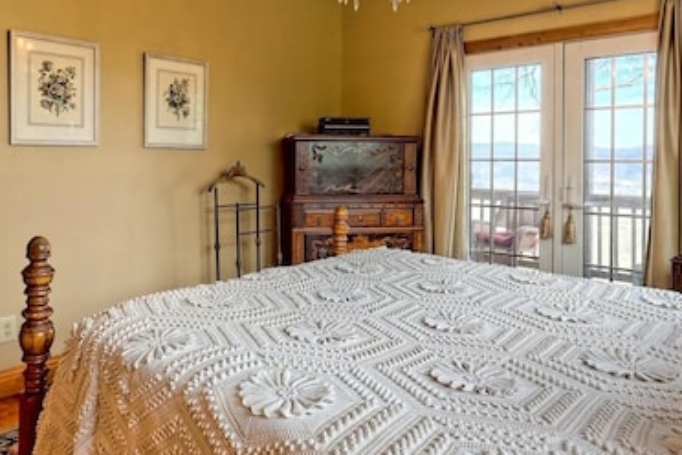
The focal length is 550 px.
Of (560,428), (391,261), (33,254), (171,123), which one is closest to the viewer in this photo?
(560,428)

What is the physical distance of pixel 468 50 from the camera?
3.89 m

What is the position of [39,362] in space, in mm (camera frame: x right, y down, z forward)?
(-841, 375, 1466)

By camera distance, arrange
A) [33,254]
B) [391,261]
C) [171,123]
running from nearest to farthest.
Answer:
1. [33,254]
2. [391,261]
3. [171,123]

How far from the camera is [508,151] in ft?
12.6

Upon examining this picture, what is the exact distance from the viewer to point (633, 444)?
0.93 meters

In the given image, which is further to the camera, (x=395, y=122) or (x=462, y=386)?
(x=395, y=122)

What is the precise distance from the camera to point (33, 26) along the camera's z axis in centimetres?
252

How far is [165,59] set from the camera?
10.4ft

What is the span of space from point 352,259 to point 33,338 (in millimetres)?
1214

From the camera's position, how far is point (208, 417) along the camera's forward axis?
1.00 meters

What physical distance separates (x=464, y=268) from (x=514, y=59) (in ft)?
7.01

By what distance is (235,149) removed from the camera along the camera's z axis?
12.2ft

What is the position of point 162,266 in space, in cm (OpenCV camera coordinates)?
(-111, 24, 330)

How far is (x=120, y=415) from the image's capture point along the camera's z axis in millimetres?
1172

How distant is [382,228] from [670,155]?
5.50ft

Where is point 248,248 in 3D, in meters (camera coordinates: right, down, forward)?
(-0.67, 0.14, 3.87)

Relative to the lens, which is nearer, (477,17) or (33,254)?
(33,254)

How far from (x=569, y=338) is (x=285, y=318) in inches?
27.0

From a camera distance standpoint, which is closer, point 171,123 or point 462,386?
point 462,386

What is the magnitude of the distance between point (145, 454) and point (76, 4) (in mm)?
2503

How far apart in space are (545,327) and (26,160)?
2.43m

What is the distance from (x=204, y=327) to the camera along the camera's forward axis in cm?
136
